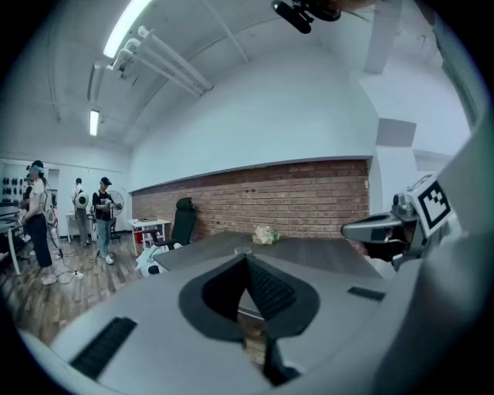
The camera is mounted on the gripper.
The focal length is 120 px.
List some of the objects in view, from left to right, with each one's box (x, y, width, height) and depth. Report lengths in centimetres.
- white desk: [127, 219, 44, 37], 138.0 cm
- black office chair: [141, 198, 56, 52], 136.1 cm

